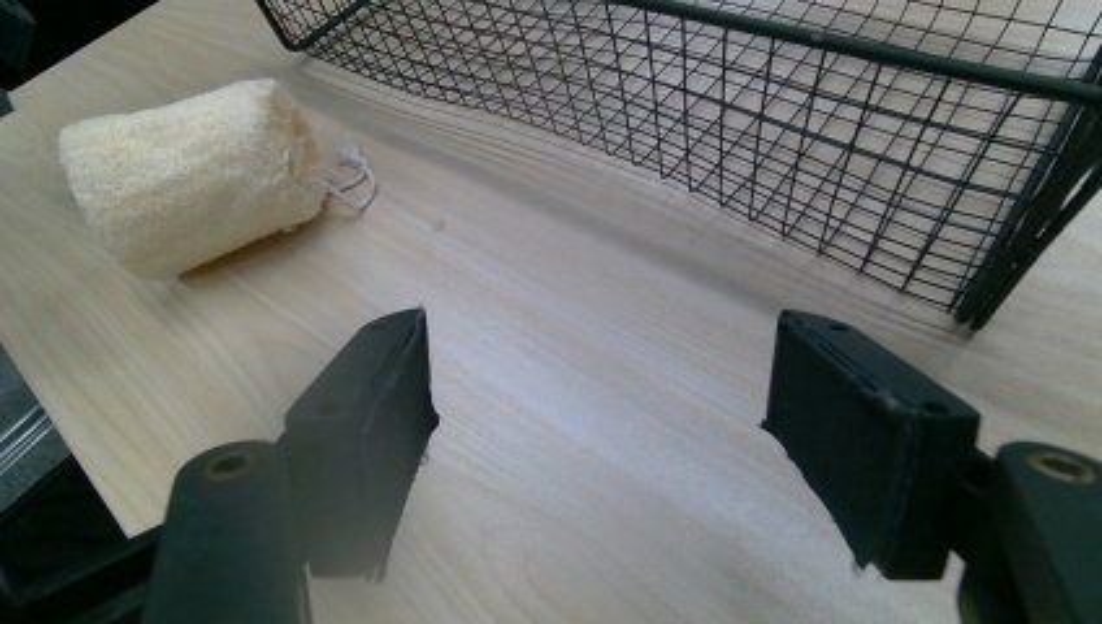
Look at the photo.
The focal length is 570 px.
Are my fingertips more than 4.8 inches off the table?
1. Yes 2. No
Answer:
2
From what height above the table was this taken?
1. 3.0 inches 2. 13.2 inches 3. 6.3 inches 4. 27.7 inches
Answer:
3
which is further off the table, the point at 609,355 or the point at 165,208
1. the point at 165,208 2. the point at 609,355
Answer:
1
